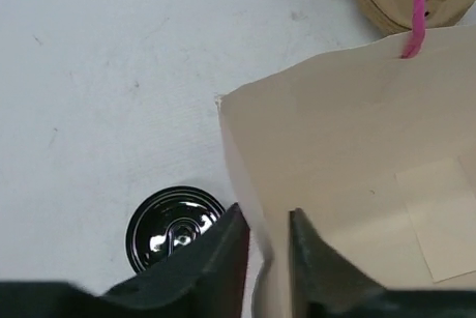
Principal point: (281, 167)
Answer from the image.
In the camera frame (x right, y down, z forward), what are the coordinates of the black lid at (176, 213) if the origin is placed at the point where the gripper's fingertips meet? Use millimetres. (-87, 24, 208)
